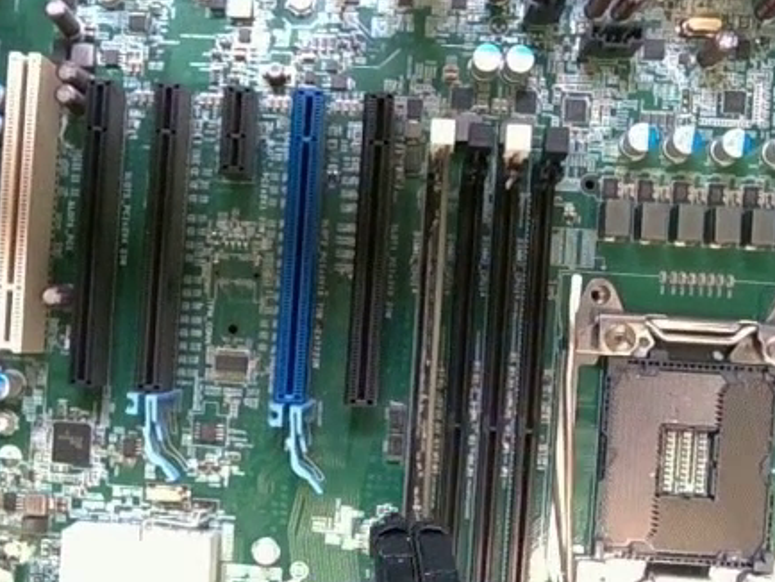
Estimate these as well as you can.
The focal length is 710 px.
Operator: How broad is the empty processor socket at (688, 440)?
[A] 81 millimeters [B] 138 millimeters [C] 47 millimeters [D] 235 millimeters
Robot: C
Operator: What depth would a depth sensor at the camera report for the empty processor socket at (688, 440)?
[A] 122 millimeters [B] 203 millimeters
Robot: B
